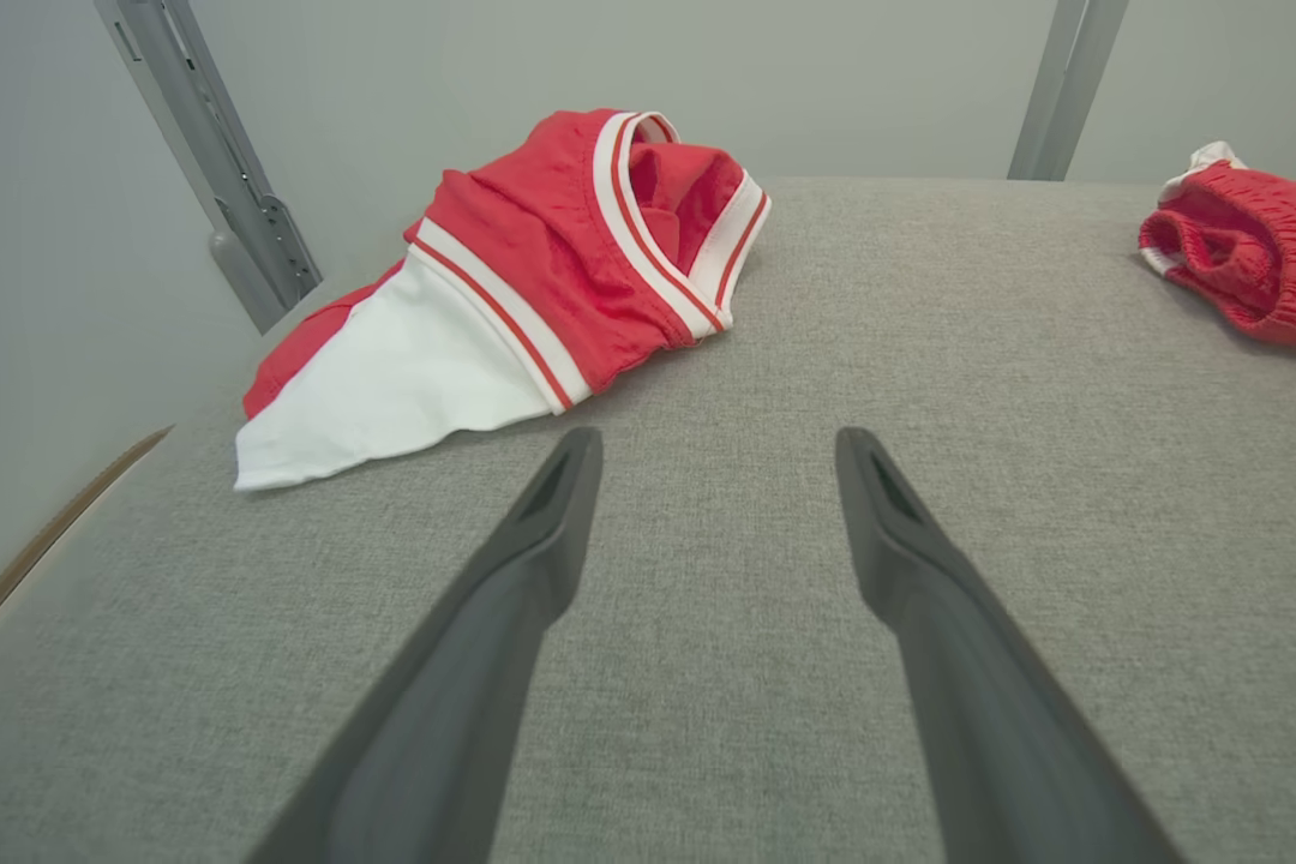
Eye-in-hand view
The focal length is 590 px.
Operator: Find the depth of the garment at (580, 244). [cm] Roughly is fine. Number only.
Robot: 24
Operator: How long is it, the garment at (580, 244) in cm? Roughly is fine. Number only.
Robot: 24
